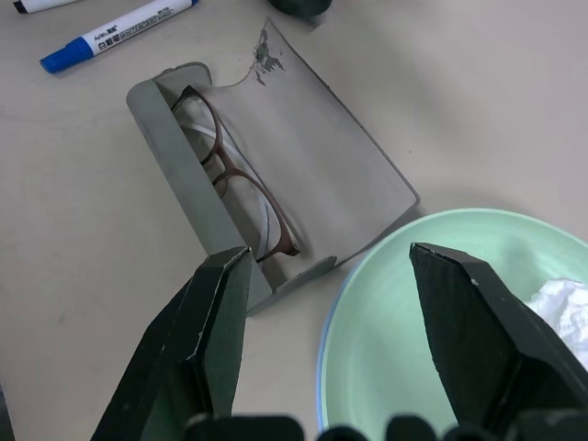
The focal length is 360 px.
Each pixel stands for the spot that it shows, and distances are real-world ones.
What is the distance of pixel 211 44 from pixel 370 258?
0.191m

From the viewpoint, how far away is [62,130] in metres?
0.223

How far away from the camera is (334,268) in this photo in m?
0.201

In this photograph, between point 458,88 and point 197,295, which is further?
point 458,88

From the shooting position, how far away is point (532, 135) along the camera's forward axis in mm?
259

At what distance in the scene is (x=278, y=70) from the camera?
0.246 m

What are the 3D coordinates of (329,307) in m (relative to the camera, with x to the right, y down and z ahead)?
(0.021, 0.048, 0.198)

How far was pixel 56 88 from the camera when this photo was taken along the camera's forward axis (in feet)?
0.772

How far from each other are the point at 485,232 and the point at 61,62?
28.7 centimetres

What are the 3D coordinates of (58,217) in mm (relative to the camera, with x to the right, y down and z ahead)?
(-131, -2, 202)

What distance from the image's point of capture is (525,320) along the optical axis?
6.5cm

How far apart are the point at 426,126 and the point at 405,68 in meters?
0.054

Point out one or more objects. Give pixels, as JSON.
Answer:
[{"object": "glasses", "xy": [241, 184]}]

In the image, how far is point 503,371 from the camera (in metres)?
0.064

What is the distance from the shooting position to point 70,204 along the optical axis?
206mm

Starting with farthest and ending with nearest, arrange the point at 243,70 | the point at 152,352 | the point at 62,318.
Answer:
1. the point at 243,70
2. the point at 62,318
3. the point at 152,352

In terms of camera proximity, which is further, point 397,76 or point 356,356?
point 397,76

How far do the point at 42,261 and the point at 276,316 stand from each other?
0.129 metres
